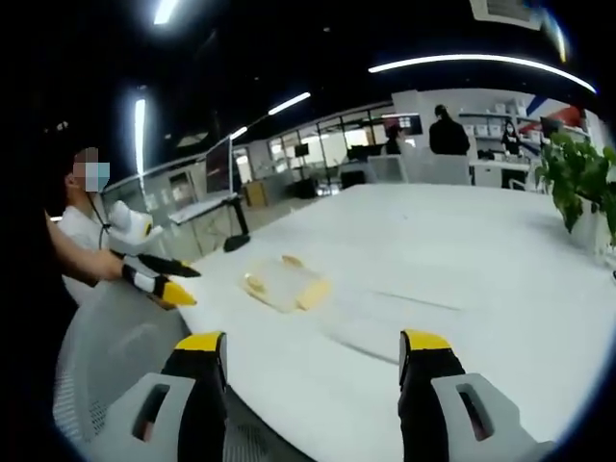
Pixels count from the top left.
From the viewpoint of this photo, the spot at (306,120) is 4717 mm away.
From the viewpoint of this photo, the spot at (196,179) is 4307 mm away.
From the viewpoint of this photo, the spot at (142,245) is 251 mm away.
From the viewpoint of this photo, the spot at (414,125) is 2622 mm away.
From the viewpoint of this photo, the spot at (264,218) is 3923 mm away.
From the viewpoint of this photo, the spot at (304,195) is 4905 mm away.
